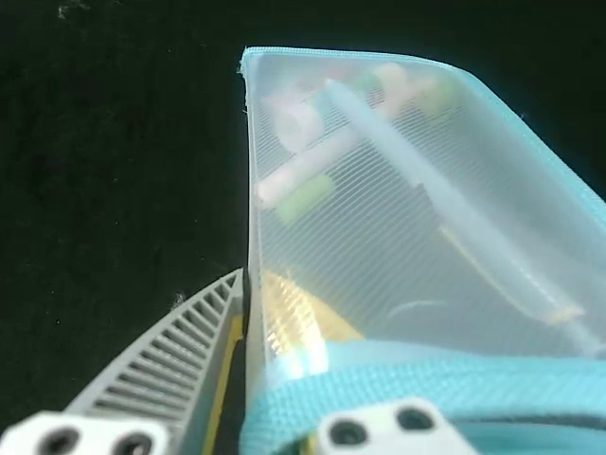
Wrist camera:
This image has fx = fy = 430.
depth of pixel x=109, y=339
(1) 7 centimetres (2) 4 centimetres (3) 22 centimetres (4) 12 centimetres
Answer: 3
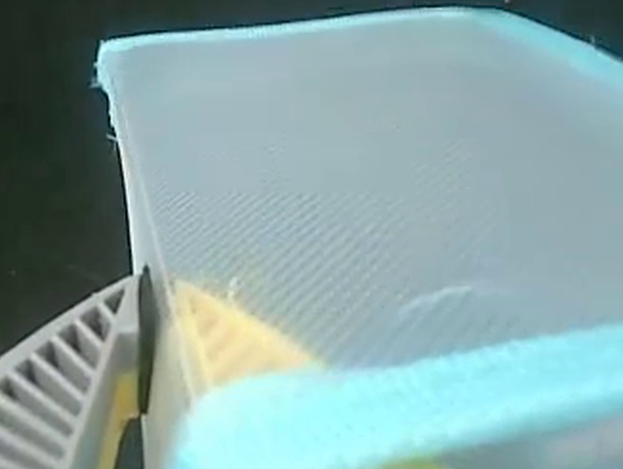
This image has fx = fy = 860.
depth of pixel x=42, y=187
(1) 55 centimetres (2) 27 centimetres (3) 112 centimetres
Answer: 2
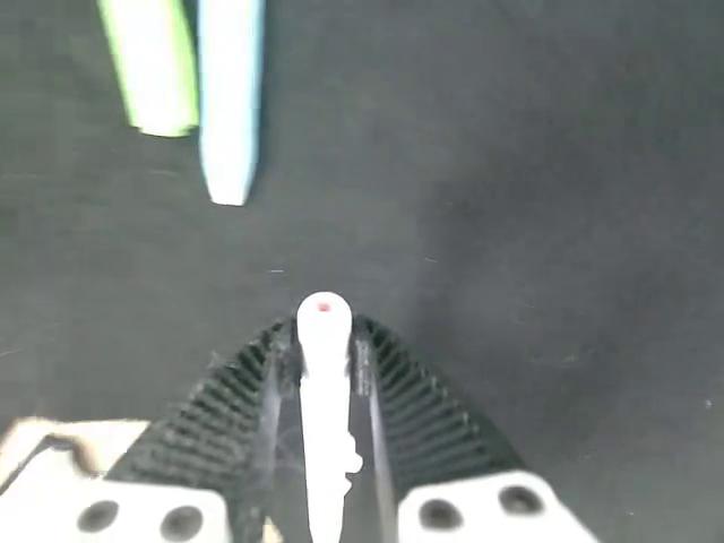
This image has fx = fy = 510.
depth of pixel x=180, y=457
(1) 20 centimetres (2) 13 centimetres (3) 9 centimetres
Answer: 3
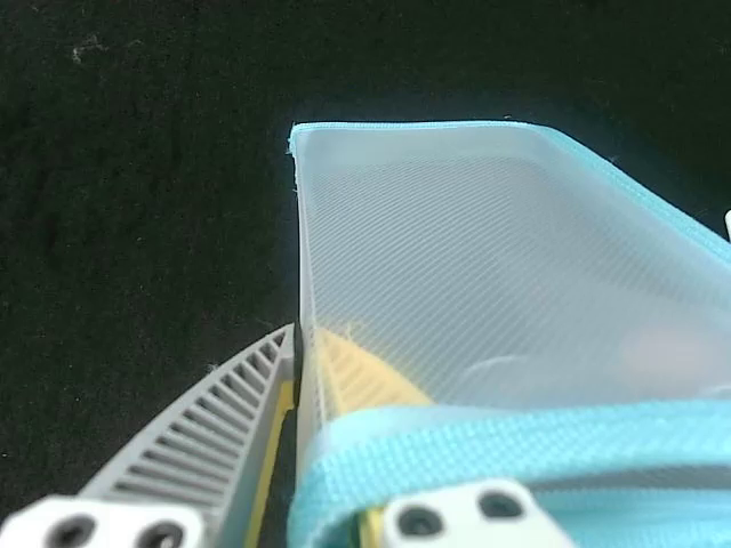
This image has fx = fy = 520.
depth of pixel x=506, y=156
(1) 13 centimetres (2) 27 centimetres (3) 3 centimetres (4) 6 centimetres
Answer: 2
